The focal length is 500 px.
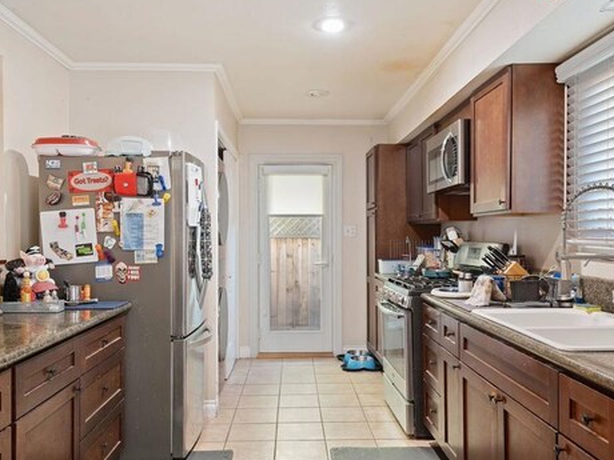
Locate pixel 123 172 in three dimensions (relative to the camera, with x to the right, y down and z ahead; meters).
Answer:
(-0.97, -0.30, 2.63)

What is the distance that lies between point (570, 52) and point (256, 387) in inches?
127

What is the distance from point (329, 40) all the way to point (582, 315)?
2.08m

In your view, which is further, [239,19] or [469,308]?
[239,19]

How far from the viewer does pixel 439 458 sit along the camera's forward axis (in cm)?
278

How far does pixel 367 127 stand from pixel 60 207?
11.3ft

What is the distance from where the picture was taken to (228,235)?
451cm

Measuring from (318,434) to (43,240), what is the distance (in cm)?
199

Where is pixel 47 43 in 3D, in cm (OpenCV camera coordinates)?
(-160, -115, 308)

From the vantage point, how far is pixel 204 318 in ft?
10.6

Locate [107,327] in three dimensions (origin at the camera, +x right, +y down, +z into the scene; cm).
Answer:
(-97, 47, 239)

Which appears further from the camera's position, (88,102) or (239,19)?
(88,102)

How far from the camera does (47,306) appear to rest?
2355 millimetres

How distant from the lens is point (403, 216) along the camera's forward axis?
184 inches

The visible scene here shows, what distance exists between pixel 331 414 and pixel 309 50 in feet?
8.14

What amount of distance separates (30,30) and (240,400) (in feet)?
9.34

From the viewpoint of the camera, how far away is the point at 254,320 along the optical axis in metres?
5.15

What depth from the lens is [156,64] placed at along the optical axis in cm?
346

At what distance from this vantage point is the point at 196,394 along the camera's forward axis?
9.60 feet

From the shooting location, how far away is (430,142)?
3854 mm

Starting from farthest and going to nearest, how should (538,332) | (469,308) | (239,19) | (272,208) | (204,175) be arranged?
(272,208)
(204,175)
(239,19)
(469,308)
(538,332)

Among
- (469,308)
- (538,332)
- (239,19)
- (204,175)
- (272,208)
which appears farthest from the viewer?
(272,208)

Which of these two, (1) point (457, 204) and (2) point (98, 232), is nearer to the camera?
(2) point (98, 232)
